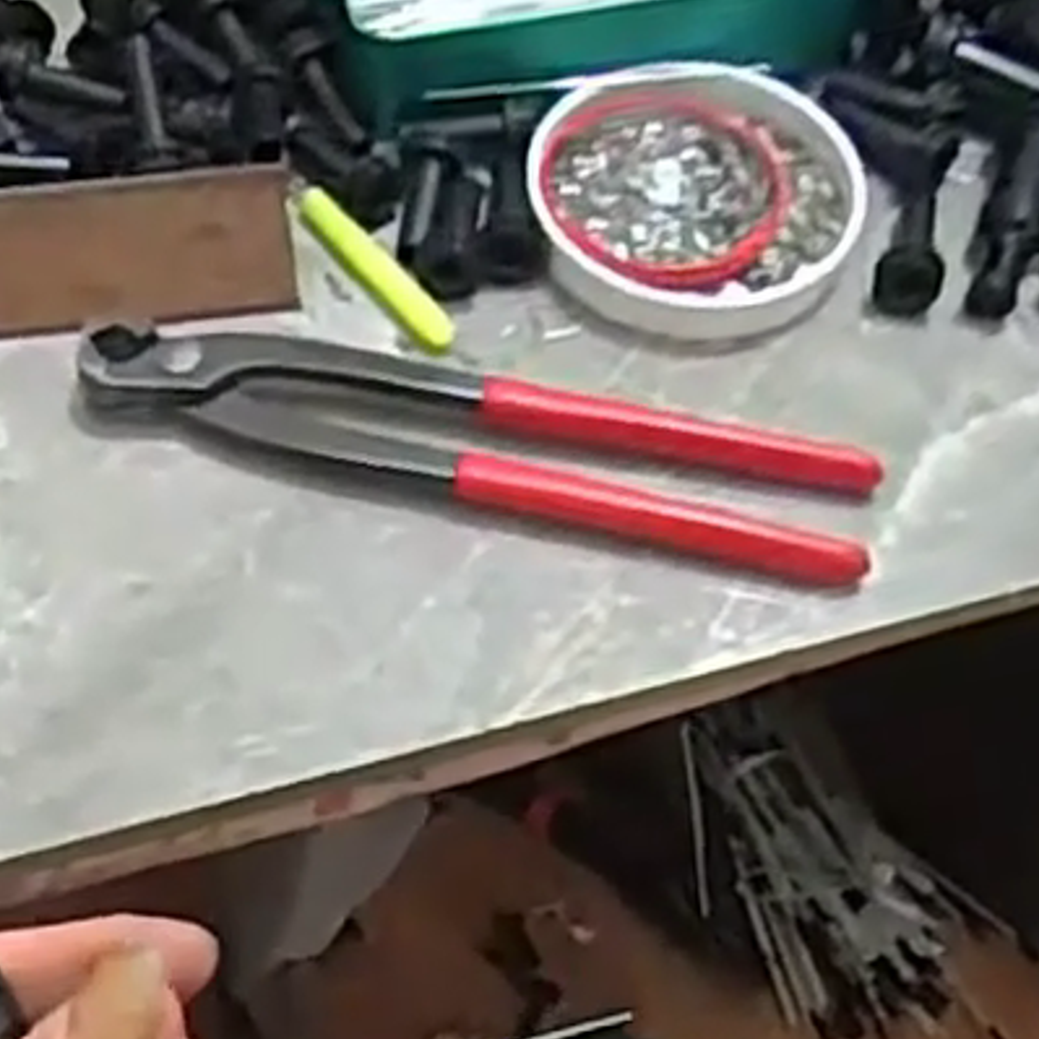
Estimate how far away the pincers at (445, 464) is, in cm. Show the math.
Edges: (75, 380), (867, 548)
Actual span ≈ 20.2 cm
Apparent span = √((867 − 75)² + (548 − 380)²) = 810 px
Focal length ≈ 1690 px
Distance = focal length × actual span ÷ apparent span = 1690 × 20.2 ÷ 810 = 42.1 cm
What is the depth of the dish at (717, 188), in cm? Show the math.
Edges: (526, 188), (867, 188)
Actual span ≈ 9.4 cm
Apparent span = 867 − 526 = 341 px
Distance = focal length × actual span ÷ apparent span = 1690 × 9.4 ÷ 341 = 46.6 cm
